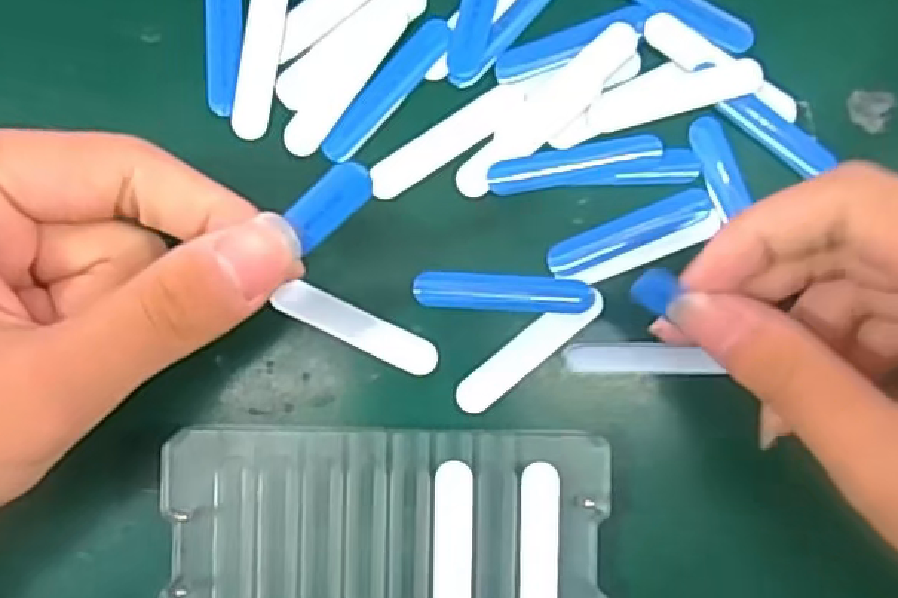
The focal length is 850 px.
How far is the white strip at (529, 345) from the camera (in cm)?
24.2
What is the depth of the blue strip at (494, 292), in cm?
24.3
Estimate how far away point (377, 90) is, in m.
0.24
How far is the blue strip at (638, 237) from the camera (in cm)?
24.4
